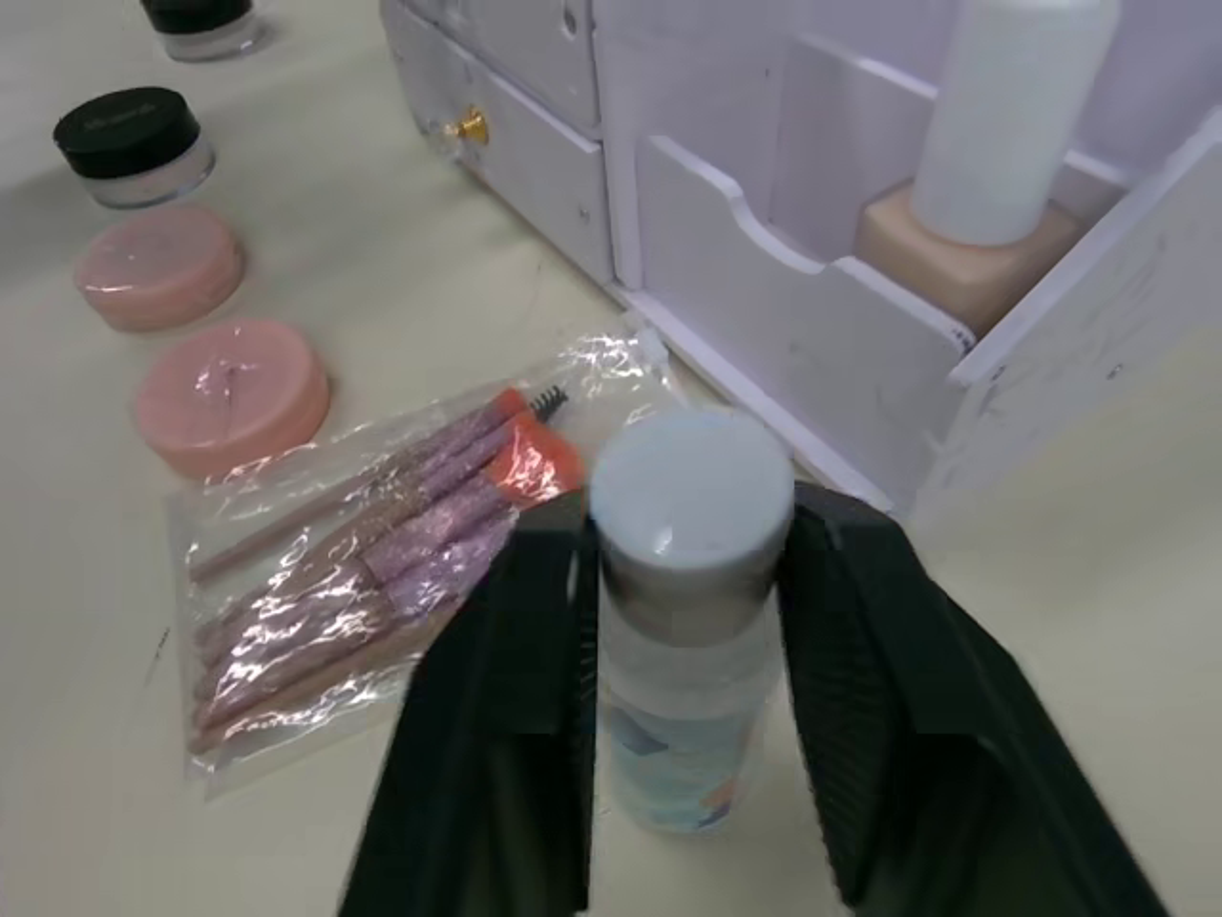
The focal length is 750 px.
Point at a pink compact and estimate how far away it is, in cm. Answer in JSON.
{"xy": [159, 268], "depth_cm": 25.5}
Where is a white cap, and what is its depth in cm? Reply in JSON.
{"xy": [694, 486], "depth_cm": 8.2}
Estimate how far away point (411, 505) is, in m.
0.200
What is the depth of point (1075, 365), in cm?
16.7
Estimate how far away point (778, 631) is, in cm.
10.0
